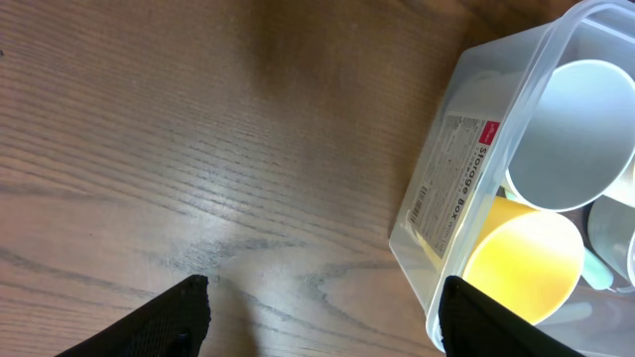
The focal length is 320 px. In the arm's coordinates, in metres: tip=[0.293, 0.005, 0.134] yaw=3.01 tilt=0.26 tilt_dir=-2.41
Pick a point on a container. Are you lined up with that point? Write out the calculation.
Container: at (474, 135)
Spot straight below the gripper: (285, 173)
Error right in the picture ≈ 0.100 m
Error up in the picture ≈ 0.035 m
Picture right, in the arm's axes = (cos(yaw), sin(yaw)) = (cos(3.01), sin(3.01)) = (-0.991, 0.131)
Picture up, in the arm's axes = (-sin(yaw), cos(yaw)) = (-0.131, -0.991)
Move = error right × picture right + error up × picture up = 0.100 × (-0.991, 0.131) + 0.035 × (-0.131, -0.991) = (-0.104, -0.022) m
Target = tip + move = (0.293, 0.005) + (-0.104, -0.022) = (0.189, -0.017) m
Distance to move = √((-0.104)² + (-0.022)²) = 0.106 m
Lined up (within 0.02 m)? 0.106 ≥ 0.02, so no
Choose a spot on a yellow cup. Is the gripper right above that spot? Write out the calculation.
Yellow cup: at (523, 268)
Spot straight below the gripper: (285, 173)
Error right in the picture ≈ 0.146 m
Error up in the picture ≈ -0.049 m
Picture right, in the arm's axes = (cos(yaw), sin(yaw)) = (cos(3.01), sin(3.01)) = (-0.991, 0.131)
Picture up, in the arm's axes = (-sin(yaw), cos(yaw)) = (-0.131, -0.991)
Move = error right × picture right + error up × picture up = 0.146 × (-0.991, 0.131) + (-0.049) × (-0.131, -0.991) = (-0.138, 0.068) m
Target = tip + move = (0.293, 0.005) + (-0.138, 0.068) = (0.155, 0.073) m
Distance to move = √((-0.138)² + 0.068²) = 0.154 m
Lined up (within 0.02 m)? 0.154 ≥ 0.02, so no
